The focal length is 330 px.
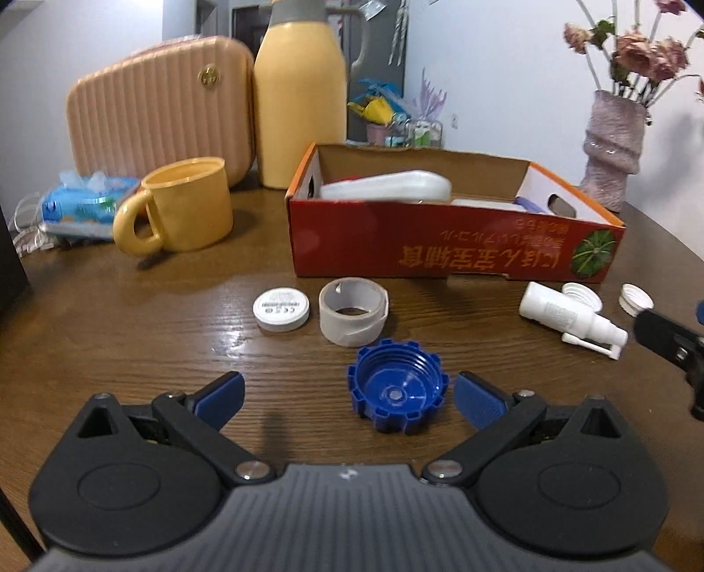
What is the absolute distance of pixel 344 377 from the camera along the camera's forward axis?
0.631 ft

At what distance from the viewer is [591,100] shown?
663mm

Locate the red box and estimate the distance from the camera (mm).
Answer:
[453,247], 253 mm

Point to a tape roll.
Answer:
[353,312]

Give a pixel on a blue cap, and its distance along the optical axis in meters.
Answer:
[398,390], 0.177 meters

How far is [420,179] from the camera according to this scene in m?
0.165

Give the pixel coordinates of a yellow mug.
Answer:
(185,207)

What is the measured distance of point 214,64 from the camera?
0.327 meters

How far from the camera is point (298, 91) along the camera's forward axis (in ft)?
1.232

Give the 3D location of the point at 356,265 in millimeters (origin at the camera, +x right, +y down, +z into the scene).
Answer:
(5, -23, 265)

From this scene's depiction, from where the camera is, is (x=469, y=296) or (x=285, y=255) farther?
(x=285, y=255)

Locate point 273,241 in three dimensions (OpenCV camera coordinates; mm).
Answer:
(-78, -54, 328)

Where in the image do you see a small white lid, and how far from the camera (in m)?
(282, 308), 0.227 m

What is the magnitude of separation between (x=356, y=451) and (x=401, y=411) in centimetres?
3.2

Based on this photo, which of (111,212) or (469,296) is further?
(111,212)

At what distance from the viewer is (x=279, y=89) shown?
0.372m

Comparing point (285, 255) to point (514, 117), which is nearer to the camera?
point (285, 255)

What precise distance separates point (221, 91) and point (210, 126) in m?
0.052

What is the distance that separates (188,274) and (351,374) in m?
0.194

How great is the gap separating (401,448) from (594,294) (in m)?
0.226

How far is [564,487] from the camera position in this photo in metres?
0.045

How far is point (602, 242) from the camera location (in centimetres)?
24.7

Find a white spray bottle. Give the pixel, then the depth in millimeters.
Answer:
(568, 319), 206 millimeters
